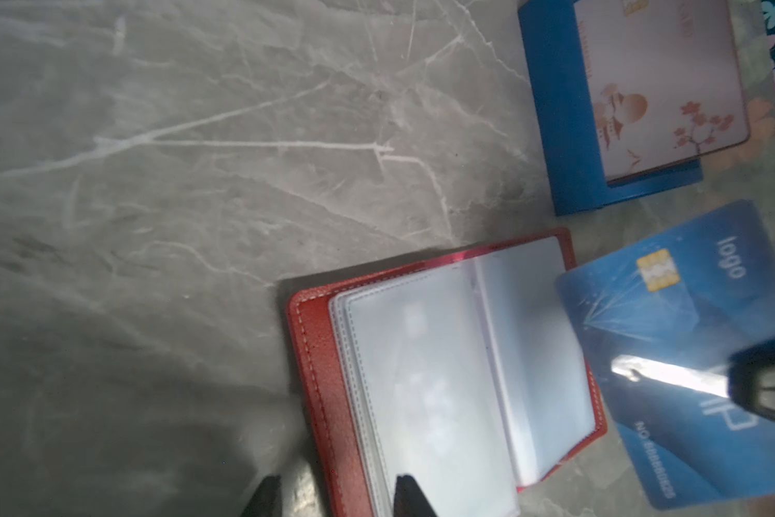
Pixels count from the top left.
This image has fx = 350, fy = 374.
Measured horizontally, which side edge of the photo is a longer distance from the blue chip card located at [690, 295]: left or right?
1. right
2. left
=> 2
Which side of centre would the blue chip card located at [690, 295] appear on in a copy of this photo wrongly mirrored left-to-right once, left or right?
1. right
2. left
=> 2
